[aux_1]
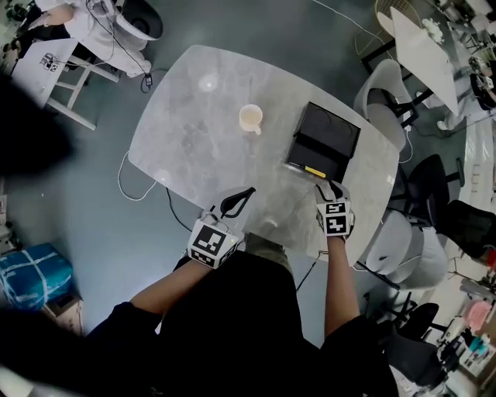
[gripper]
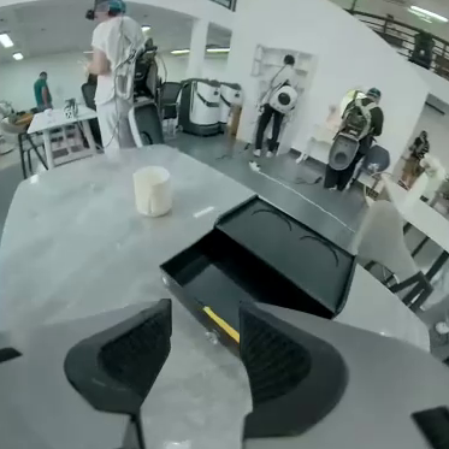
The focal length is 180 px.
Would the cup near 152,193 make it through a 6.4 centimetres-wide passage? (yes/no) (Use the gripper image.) no
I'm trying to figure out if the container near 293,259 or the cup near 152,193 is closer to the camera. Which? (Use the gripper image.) It looks like the container is nearer.
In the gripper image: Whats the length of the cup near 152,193 Somewhere around 11.9 centimetres.
